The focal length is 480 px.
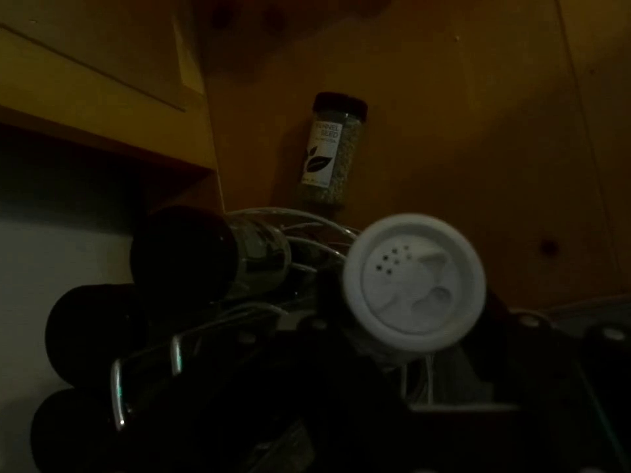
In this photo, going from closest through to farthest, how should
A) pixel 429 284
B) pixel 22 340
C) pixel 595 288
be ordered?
pixel 429 284, pixel 22 340, pixel 595 288

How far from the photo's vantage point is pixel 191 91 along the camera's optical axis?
434mm

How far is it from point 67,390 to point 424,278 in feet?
0.54

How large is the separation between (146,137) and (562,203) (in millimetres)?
322

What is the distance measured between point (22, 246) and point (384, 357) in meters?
0.32

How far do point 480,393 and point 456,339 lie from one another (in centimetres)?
27.3

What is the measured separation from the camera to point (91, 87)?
12.26 inches

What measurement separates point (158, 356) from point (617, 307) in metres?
0.33

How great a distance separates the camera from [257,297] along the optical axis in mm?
238

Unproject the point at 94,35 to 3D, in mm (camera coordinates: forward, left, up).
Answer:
(320, 147, 134)

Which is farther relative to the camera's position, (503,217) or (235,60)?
(235,60)

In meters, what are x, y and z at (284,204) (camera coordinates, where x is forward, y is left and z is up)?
(0.433, 0.028, 0.029)

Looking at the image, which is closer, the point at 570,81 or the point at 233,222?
the point at 233,222

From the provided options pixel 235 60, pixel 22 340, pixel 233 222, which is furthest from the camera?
pixel 235 60

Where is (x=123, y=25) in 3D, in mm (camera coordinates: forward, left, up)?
(353, 141, 154)

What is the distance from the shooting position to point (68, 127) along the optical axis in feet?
0.95

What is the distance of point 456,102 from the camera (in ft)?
1.31

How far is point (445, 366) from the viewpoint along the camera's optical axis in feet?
1.27

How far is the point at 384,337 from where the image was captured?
13.7 centimetres

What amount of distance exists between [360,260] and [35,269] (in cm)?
32.0

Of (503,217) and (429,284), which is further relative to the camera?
(503,217)

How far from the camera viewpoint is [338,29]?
427mm

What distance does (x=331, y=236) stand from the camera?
398 millimetres
